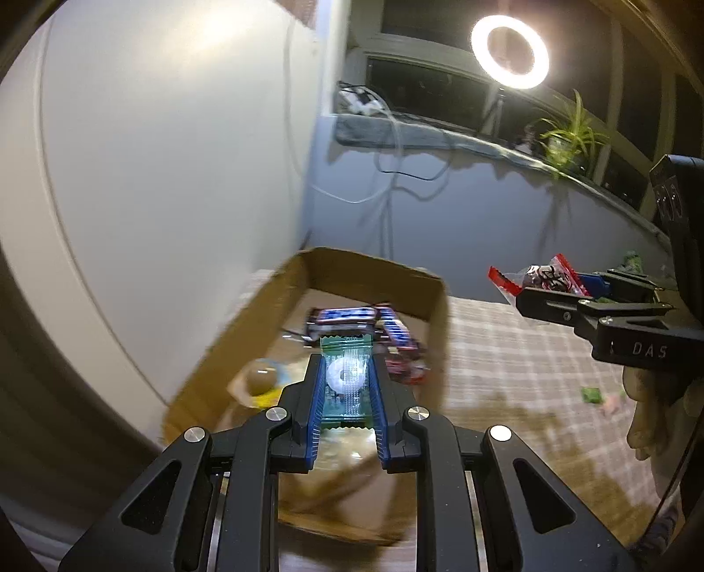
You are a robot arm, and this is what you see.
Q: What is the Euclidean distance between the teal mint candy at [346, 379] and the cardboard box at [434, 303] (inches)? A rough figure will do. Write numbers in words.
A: Eight inches.
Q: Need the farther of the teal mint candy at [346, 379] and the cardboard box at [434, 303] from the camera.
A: The cardboard box.
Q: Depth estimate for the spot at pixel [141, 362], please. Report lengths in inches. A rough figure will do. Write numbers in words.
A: Six inches.
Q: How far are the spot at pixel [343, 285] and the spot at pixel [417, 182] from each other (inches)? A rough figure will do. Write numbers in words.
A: Eighteen inches.
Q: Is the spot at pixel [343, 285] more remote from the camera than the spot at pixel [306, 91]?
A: No.
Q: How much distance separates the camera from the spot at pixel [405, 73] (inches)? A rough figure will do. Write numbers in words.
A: Forty inches.
